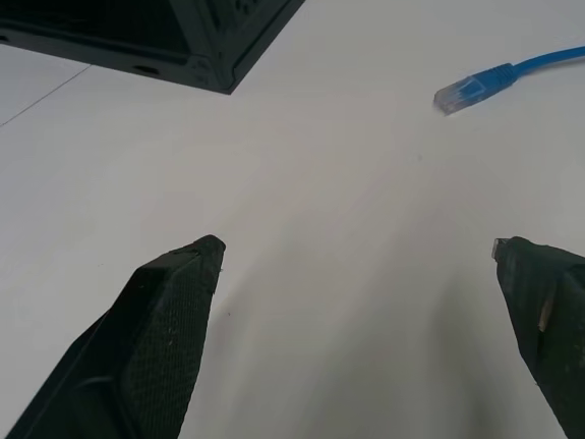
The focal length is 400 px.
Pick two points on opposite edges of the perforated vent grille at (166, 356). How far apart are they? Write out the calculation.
Real size ≈ 3.4 cm
Edge pixels: (142, 433), (197, 259)
Size in the image = sqrt((197 - 142)^2 + (433 - 259)^2) = 182 px
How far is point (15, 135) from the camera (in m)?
0.23
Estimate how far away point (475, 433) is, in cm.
11.0
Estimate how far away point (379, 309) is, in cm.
14.1
